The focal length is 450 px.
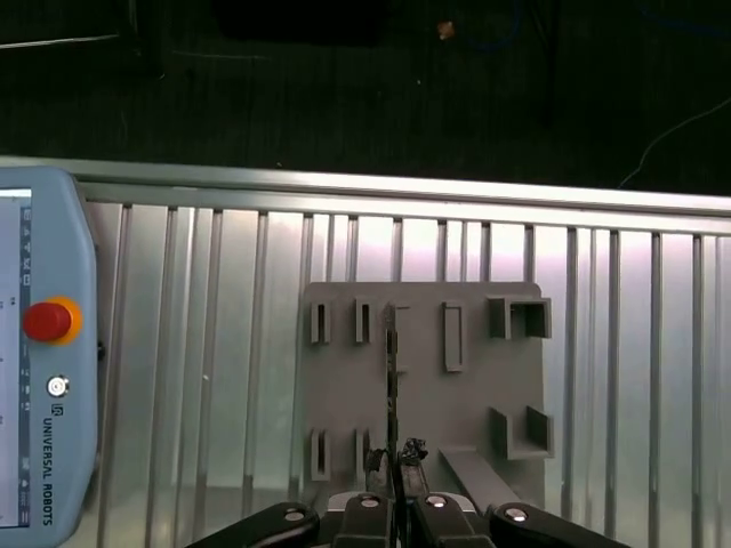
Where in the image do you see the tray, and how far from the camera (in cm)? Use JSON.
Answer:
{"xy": [468, 411], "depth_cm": 38.8}

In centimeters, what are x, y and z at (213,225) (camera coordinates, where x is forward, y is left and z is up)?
(39.6, 13.2, 4.8)

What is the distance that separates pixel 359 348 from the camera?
38.8 cm

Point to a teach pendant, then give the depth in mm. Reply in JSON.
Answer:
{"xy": [35, 365], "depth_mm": 343}

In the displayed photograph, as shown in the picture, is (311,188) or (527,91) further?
(527,91)

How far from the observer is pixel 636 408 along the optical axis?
1.320 ft

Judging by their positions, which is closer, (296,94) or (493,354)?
(493,354)

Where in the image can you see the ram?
[393, 381]

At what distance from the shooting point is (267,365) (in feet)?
1.278

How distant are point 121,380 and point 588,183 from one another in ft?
4.095

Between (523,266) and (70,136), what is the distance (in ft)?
4.203

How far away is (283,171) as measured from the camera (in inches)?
15.70

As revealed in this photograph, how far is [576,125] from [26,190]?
129.9 cm

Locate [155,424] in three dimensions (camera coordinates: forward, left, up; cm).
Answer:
(38.4, 17.8, -12.3)

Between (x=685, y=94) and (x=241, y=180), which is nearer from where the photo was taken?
(x=241, y=180)

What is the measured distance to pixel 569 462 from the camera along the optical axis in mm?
397

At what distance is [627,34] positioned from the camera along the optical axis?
1289 mm

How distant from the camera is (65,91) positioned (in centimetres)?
120.8

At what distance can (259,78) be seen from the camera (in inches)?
48.27

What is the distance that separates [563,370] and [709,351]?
0.140 meters
